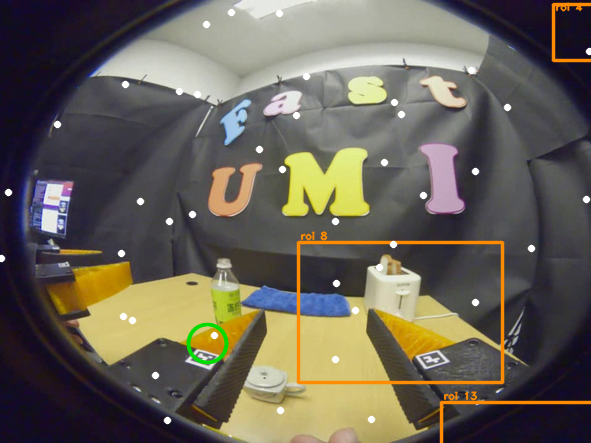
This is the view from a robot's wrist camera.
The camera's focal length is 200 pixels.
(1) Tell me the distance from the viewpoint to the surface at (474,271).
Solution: about 18.6 in
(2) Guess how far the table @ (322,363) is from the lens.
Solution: about 11.4 in
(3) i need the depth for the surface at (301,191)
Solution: about 32.2 in
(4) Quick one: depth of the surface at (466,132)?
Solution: about 18.8 in
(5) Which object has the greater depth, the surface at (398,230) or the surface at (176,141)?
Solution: the surface at (176,141)
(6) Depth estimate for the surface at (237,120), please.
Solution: about 42.3 in
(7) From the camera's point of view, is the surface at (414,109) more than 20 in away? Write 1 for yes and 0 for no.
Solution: 1
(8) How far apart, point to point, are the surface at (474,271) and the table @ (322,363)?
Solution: about 25.3 in
